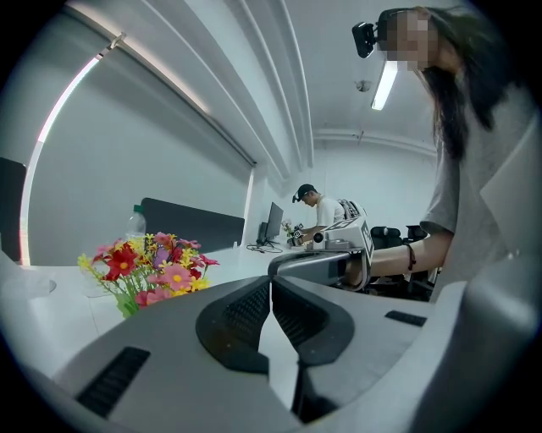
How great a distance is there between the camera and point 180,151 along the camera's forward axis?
2.223ft

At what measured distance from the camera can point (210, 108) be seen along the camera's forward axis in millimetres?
762

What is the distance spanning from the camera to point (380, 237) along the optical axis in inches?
61.27

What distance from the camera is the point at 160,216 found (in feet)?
1.348

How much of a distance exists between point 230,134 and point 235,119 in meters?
0.173

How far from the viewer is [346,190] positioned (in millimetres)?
2051

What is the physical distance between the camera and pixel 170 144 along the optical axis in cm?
59.8

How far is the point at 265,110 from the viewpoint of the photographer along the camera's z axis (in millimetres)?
1045

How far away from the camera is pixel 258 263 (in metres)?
0.687

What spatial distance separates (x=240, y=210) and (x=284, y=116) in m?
1.090

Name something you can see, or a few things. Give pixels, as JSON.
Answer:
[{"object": "flowers", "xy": [145, 269]}]

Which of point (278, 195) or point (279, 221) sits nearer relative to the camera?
point (279, 221)

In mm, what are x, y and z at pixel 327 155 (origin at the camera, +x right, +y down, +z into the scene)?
(1091, -1175, 2237)

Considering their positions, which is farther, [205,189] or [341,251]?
[205,189]

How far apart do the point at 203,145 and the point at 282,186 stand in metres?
1.681

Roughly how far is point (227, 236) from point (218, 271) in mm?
390

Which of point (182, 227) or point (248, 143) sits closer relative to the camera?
point (182, 227)

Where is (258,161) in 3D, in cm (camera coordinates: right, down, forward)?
(-16.0, -70.2, 156.7)
